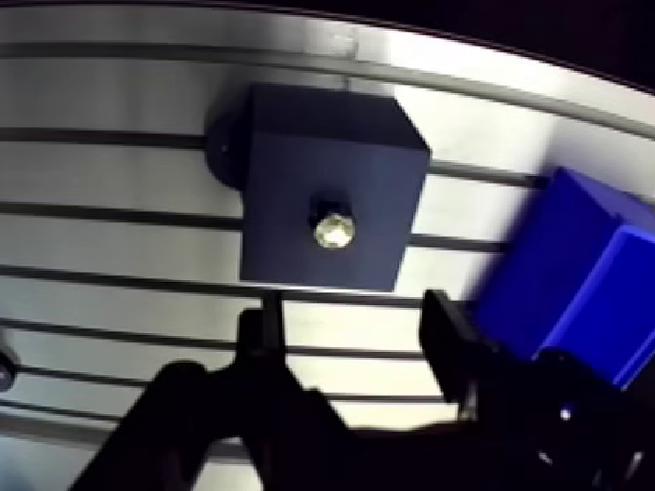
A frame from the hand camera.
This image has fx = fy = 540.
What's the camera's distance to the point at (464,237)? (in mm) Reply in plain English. The point at (464,237) appears at a camera distance of 331 mm.
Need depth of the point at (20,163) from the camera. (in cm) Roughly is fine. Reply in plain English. The range from the camera to the point at (20,163) is 27 cm.
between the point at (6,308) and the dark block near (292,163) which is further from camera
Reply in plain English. Depth comparison of the point at (6,308) and the dark block near (292,163): the farther is the point at (6,308).
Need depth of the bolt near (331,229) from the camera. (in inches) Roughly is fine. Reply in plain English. The distance from the camera to the bolt near (331,229) is 9 in.
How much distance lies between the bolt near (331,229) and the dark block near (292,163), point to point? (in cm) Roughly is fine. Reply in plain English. The distance from the bolt near (331,229) to the dark block near (292,163) is 3 cm.
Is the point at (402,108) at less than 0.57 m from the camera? yep
